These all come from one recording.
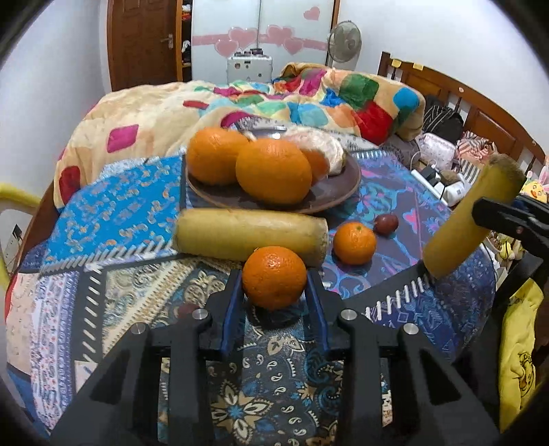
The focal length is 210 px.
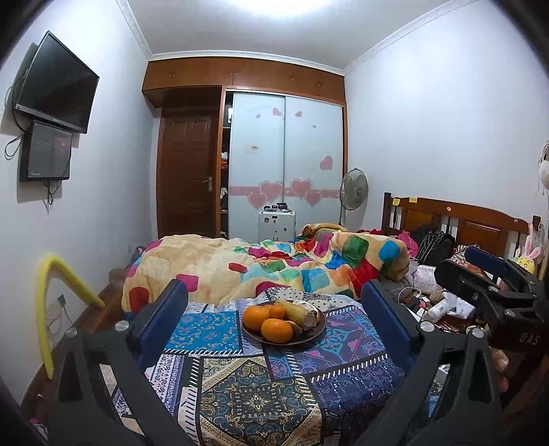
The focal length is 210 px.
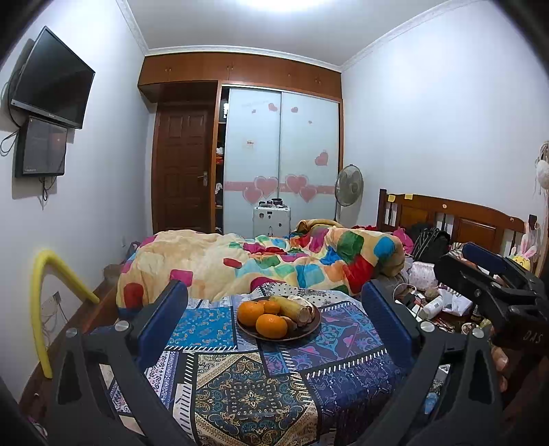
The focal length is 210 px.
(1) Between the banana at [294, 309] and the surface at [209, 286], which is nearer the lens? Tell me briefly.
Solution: Looks like the banana at [294, 309].
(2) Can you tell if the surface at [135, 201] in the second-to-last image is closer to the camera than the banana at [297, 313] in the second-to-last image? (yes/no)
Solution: No
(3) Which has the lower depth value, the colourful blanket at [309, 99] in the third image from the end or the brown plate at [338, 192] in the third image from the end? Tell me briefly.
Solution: The brown plate.
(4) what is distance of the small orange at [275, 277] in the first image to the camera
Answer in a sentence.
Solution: The depth is 10.6cm.
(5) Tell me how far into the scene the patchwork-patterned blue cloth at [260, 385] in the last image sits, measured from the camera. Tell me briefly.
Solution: 26.7cm.
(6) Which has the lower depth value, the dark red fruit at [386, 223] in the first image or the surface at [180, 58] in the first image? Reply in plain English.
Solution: Going with the dark red fruit at [386, 223] in the first image.
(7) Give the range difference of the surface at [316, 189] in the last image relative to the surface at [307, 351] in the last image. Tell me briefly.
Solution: Something like 213.0cm.
